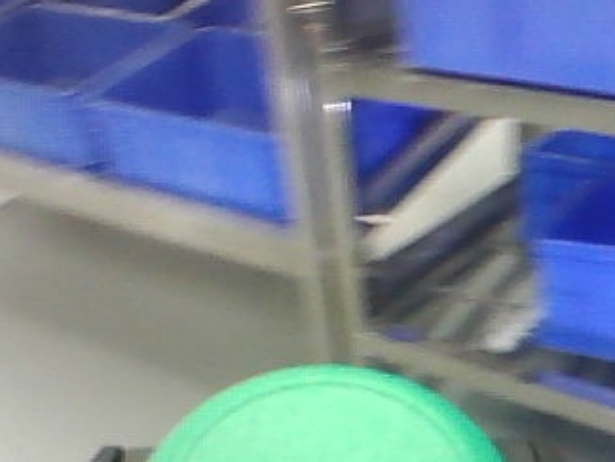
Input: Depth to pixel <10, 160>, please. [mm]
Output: 1702 mm.
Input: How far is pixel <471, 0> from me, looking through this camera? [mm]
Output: 986 mm.
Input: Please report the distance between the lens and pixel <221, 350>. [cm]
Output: 175 cm.
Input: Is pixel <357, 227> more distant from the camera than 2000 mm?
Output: No.
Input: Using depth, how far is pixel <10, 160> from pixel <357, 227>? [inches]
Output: 30 in.
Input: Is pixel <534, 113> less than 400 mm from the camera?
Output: No.
